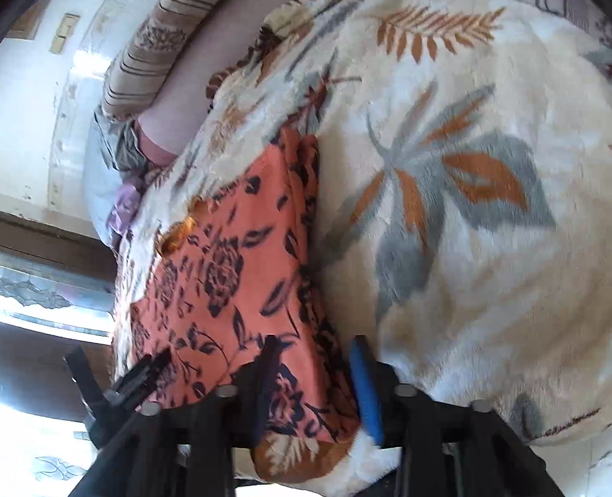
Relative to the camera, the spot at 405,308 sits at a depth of twelve centimetres.
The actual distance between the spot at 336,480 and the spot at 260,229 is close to nineteen centimetres.
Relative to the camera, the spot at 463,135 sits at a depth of twelve centimetres.
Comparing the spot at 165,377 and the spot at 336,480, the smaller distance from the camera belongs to the spot at 336,480.
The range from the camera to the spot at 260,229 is nineteen centimetres.
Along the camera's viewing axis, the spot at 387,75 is eighteen centimetres out.
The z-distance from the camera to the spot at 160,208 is fifty-nine centimetres.
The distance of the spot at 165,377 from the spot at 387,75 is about forty-one centimetres.
